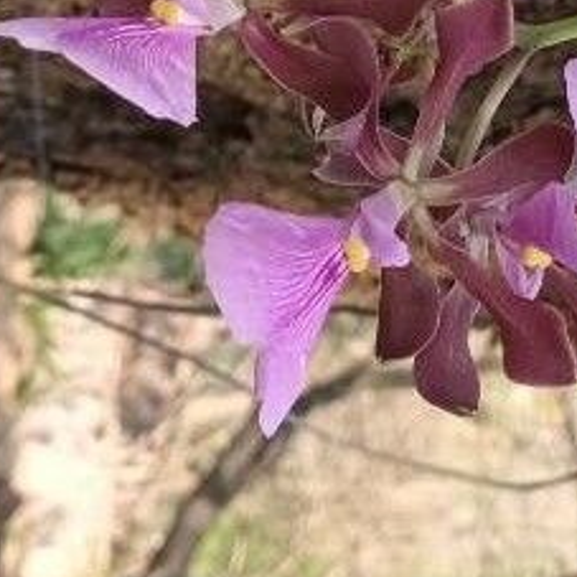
The distance from the purple orchid petal near (291, 283) to the orchid flower near (138, 39) is 1.8in.
The longest visible dimension of the purple orchid petal near (291, 283) is 1.6in.
